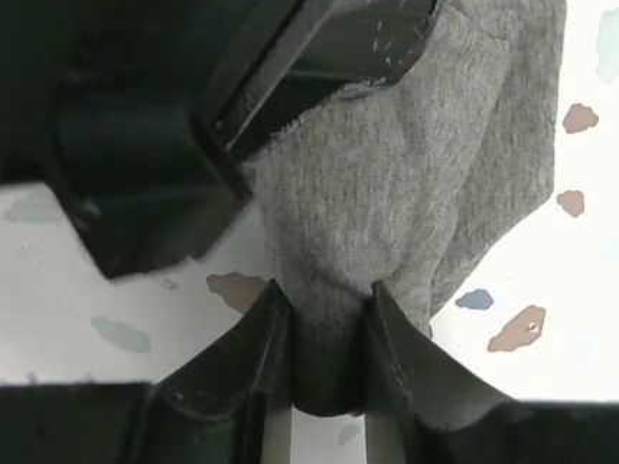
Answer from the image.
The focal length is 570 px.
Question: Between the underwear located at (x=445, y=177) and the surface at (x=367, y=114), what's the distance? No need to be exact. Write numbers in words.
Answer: twenty-six millimetres

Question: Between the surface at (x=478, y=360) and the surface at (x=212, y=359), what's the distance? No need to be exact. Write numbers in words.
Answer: one hundred six millimetres

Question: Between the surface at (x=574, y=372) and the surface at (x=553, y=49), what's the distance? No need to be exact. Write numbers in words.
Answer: one hundred one millimetres

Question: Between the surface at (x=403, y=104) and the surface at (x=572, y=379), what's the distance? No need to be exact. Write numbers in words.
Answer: one hundred fourteen millimetres

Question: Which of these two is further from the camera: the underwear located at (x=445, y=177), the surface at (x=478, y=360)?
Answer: the surface at (x=478, y=360)

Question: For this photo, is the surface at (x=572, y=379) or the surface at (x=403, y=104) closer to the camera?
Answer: the surface at (x=403, y=104)

